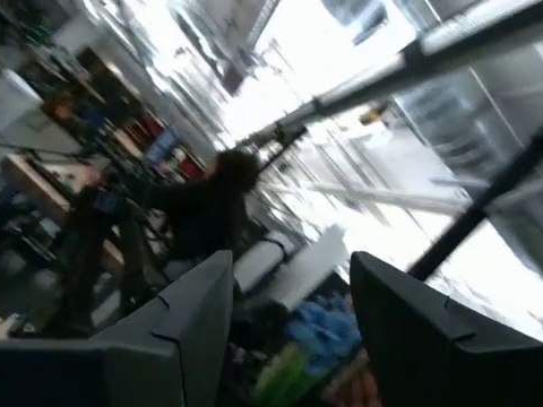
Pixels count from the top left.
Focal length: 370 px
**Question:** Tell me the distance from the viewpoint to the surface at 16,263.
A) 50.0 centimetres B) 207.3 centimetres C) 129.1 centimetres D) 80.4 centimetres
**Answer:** B)

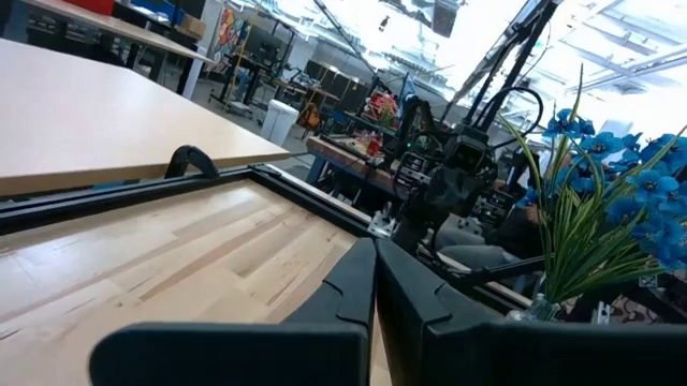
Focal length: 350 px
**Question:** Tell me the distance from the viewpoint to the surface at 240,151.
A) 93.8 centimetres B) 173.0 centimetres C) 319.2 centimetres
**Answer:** A)

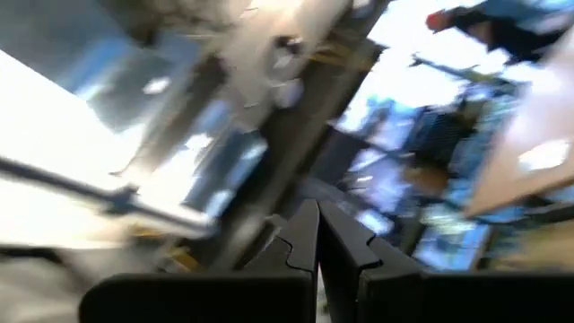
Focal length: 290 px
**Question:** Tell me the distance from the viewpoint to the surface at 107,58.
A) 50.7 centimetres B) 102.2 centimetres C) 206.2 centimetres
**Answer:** C)

